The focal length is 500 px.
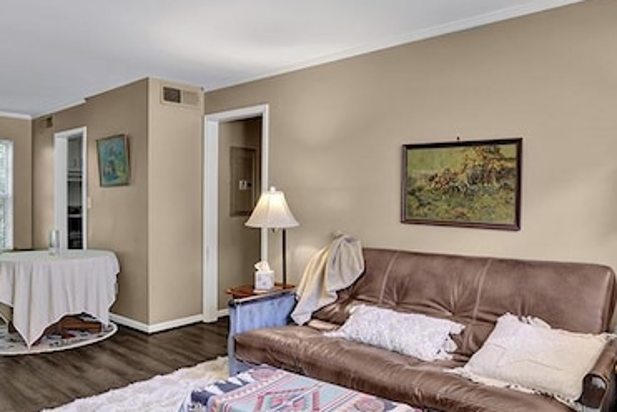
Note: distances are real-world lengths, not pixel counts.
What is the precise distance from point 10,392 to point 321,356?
2.16 meters

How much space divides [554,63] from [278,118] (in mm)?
2283

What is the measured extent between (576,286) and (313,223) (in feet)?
6.82

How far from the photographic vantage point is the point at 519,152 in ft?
10.0

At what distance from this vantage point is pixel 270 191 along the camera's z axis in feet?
13.2

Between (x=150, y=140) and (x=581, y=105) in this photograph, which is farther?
(x=150, y=140)

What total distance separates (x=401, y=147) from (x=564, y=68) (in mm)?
1135

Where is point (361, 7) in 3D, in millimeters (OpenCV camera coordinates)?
(322, -1204, 3050)

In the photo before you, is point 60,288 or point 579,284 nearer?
point 579,284

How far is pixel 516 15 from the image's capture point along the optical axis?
3052 mm

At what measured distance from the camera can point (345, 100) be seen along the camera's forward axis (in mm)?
3959

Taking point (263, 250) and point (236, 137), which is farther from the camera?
point (236, 137)

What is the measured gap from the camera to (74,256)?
4.73m

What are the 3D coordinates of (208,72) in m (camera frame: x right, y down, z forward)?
(-0.90, -1.20, 4.51)

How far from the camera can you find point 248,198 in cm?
564

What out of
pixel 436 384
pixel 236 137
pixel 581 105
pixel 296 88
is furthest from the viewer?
pixel 236 137

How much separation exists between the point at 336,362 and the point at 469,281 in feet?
3.22

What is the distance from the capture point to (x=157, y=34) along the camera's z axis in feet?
11.5

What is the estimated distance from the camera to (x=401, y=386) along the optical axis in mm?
2455

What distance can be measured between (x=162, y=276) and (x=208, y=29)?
2.46 metres

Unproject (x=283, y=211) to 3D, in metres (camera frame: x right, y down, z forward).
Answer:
(-0.20, 0.05, 3.94)

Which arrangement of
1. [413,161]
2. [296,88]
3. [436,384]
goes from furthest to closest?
[296,88]
[413,161]
[436,384]

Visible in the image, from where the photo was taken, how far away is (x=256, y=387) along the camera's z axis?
2.11 metres
